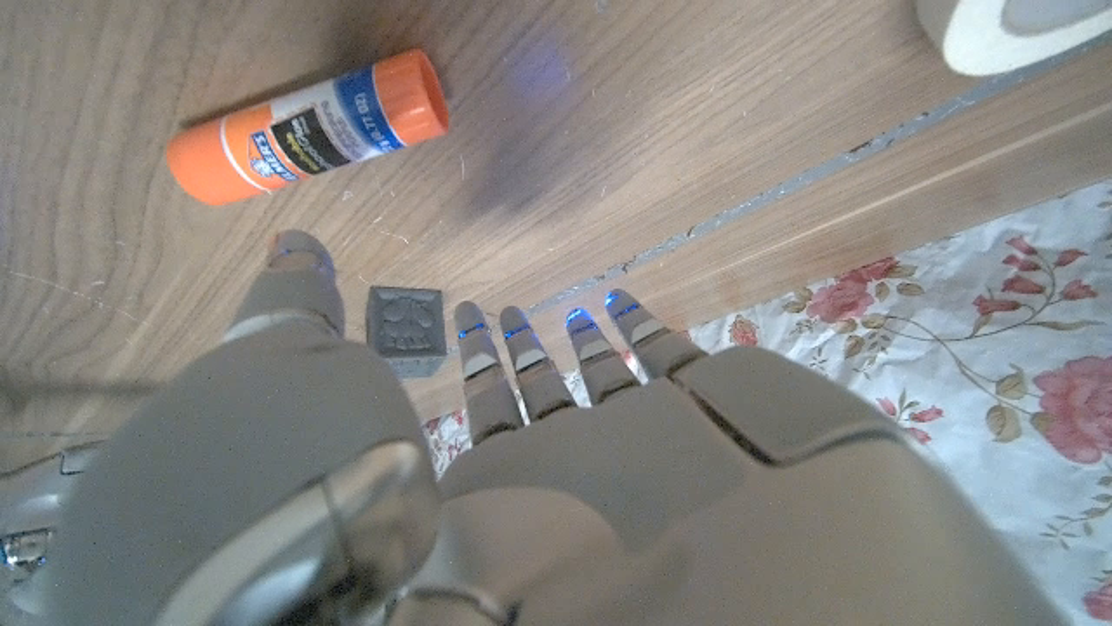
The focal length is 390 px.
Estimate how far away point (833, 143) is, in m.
0.24
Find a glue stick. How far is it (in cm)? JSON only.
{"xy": [311, 127], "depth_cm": 13.9}
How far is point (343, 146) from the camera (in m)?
0.14
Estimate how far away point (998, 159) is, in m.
0.29
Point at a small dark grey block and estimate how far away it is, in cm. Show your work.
Position in the image: (409, 327)
Endpoints: (367, 333), (443, 333)
Size in pixels = 443 - 367 = 76 px
True size ≈ 5.4 cm
Depth = focal length * true size / size in pixels = 390 * 5.4 / 76 = 27.7 cm
